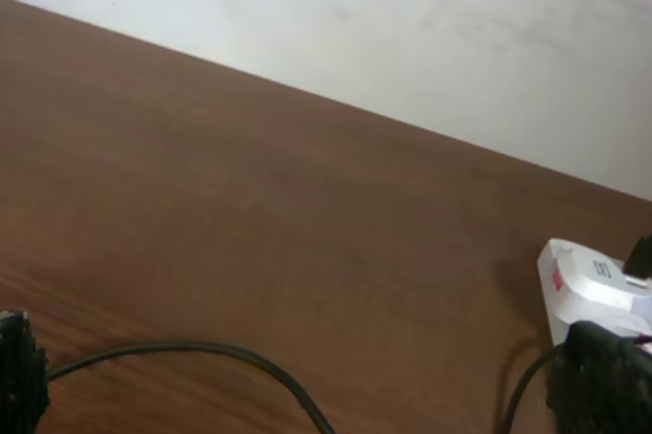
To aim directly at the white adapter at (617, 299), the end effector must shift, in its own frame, down.
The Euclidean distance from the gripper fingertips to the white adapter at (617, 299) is 313 mm.
